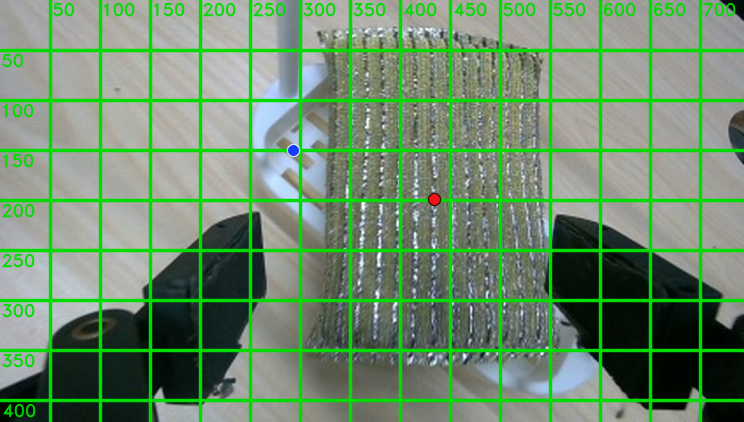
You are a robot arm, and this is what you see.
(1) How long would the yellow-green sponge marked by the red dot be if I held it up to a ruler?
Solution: Looks like 12.8 cm.
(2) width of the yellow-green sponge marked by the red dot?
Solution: Just about 8.6 cm.
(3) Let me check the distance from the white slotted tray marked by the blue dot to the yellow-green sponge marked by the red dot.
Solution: Roughly 6.5 cm.
